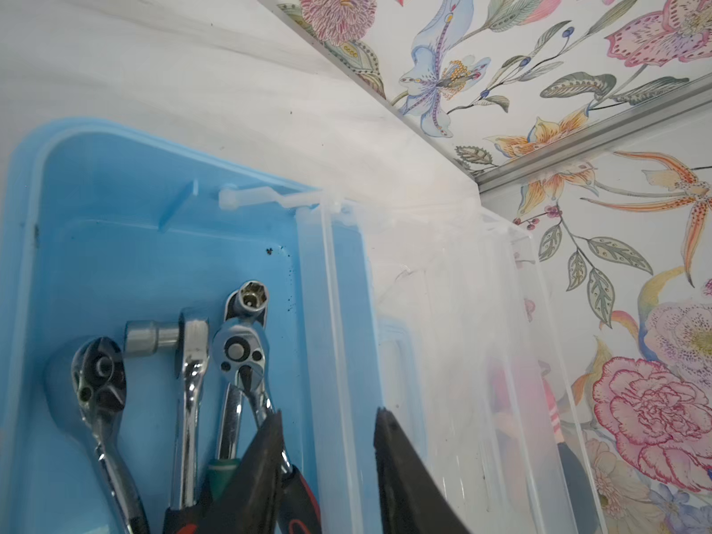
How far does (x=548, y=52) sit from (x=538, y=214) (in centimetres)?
28.4

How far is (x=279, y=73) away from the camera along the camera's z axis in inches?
10.61

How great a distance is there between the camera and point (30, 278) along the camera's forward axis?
7.6 cm

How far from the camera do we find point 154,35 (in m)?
0.189

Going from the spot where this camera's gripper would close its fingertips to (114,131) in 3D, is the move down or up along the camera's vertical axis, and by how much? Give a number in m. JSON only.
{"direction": "up", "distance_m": 0.094}

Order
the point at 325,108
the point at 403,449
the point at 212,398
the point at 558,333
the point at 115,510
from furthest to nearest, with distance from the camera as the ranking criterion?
the point at 558,333
the point at 325,108
the point at 212,398
the point at 115,510
the point at 403,449

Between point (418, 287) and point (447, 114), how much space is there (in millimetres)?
292

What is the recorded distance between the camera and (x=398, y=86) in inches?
16.99

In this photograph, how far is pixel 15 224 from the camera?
0.076 meters

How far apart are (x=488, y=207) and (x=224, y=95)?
1.965 ft

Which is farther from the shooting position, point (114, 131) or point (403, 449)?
point (114, 131)

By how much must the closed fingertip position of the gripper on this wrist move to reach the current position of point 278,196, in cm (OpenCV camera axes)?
(-2.9, -8.1, 4.8)

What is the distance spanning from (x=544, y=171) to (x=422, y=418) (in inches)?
20.63

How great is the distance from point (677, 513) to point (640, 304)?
261 millimetres

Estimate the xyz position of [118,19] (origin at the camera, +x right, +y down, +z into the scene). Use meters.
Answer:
(-0.151, -0.146, 0.173)

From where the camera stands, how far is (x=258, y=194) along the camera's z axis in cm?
14.1

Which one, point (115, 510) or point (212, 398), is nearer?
point (115, 510)

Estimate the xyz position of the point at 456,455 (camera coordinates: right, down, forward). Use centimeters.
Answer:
(11.0, 19.5, 34.8)

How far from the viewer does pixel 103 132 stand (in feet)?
0.314

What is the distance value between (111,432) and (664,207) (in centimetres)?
70.5

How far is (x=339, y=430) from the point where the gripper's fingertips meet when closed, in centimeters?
2.4

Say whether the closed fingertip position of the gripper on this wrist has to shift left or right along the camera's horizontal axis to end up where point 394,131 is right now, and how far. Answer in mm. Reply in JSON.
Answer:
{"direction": "right", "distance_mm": 60}

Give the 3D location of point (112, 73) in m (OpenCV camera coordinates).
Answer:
(-0.146, -0.109, 0.165)

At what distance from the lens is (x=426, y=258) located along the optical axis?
1.297ft

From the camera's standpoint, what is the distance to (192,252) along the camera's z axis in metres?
0.176

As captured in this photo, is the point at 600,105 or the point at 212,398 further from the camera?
the point at 600,105

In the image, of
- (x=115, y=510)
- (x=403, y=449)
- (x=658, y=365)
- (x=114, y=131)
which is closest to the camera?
(x=403, y=449)
